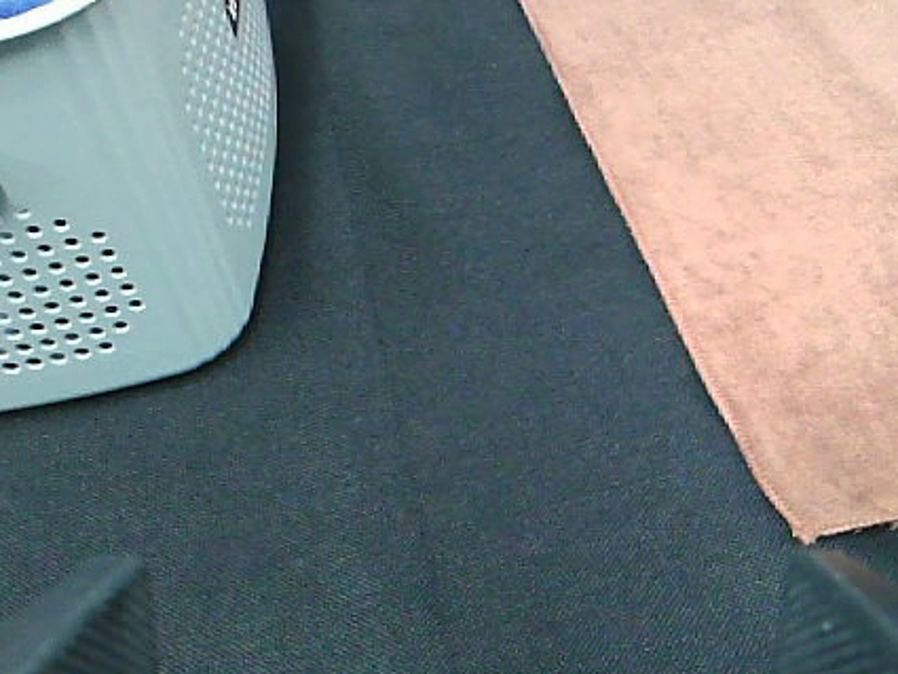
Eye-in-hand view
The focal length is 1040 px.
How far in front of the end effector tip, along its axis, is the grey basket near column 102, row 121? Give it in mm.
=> I'd say 270 millimeters.
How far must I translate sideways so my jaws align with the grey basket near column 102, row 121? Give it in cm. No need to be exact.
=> Approximately 12 centimeters to the left.
